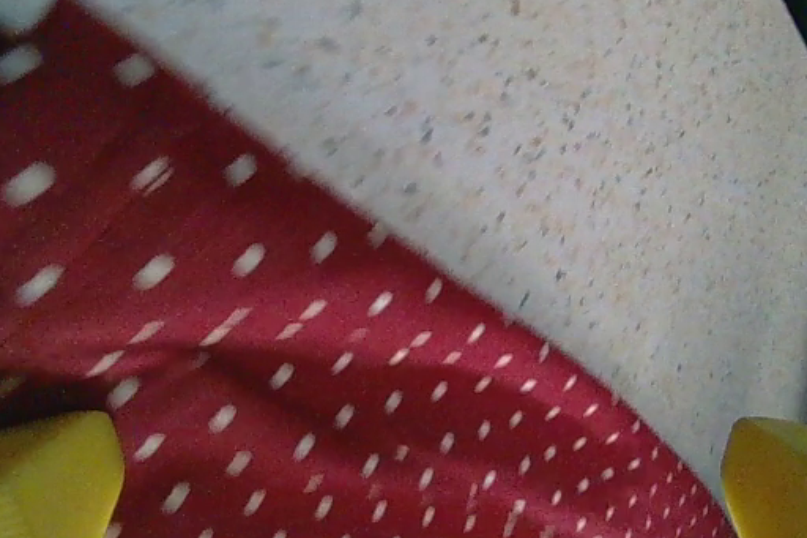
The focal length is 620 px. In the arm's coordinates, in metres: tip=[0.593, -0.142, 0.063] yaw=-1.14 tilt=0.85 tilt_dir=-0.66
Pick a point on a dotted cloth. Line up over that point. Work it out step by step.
Dotted cloth: at (344, 433)
Spot straight below the gripper: (298, 389)
Gap right in the image ≈ 0.011 m
Gap up in the image ≈ -0.013 m
Image right, in the arm's axes = (cos(yaw), sin(yaw)) = (cos(-1.14), sin(-1.14)) = (0.418, -0.909)
Image up, in the arm's axes = (-sin(yaw), cos(yaw)) = (0.909, 0.418)
Move = gap right × image right + gap up × image up = 0.011 × (0.418, -0.909) + (-0.013) × (0.909, 0.418) = (-0.007, -0.015) m
Target = tip + move = (0.593, -0.142) + (-0.007, -0.015) = (0.586, -0.157) m
Distance to move = √((-0.007)² + (-0.015)²) = 0.017 m
Lined up before moving (within 0.02 m)? 0.017 < 0.02, so yes
